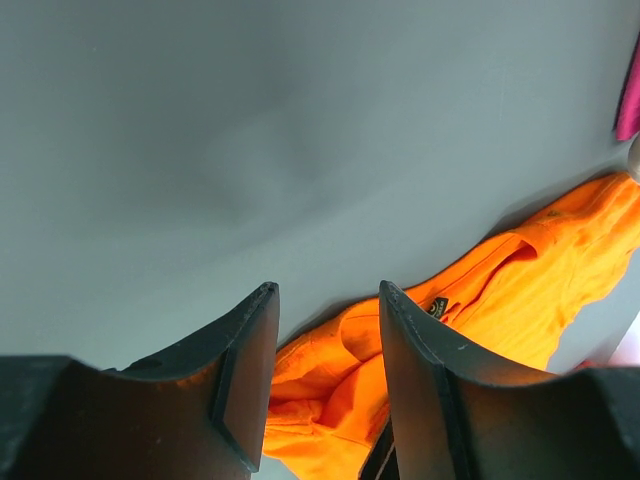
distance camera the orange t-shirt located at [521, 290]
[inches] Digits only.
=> 13
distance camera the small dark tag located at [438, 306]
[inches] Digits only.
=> 10
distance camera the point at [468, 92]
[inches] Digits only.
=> 7
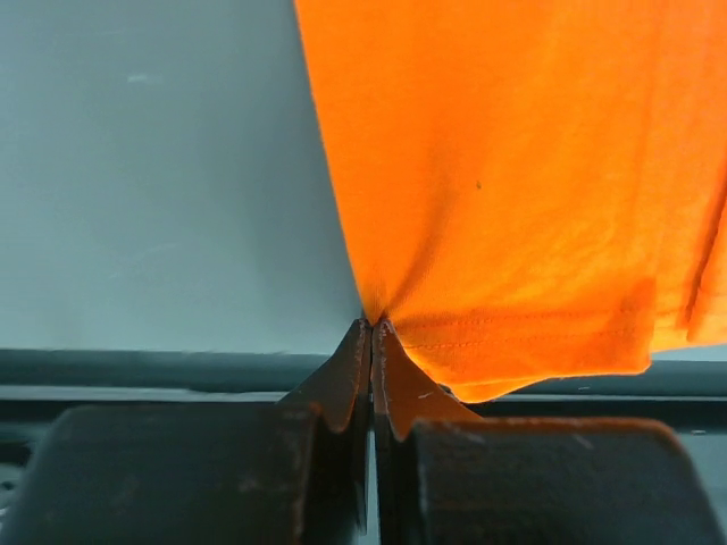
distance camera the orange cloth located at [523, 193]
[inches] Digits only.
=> 5
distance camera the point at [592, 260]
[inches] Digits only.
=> 6
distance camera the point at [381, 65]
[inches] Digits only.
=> 4
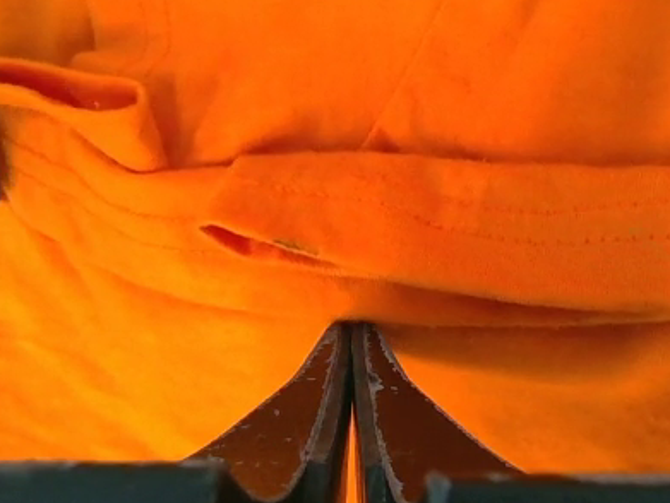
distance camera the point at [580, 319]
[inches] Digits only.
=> 5
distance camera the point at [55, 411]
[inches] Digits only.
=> 9
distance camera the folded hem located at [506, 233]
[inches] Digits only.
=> 5
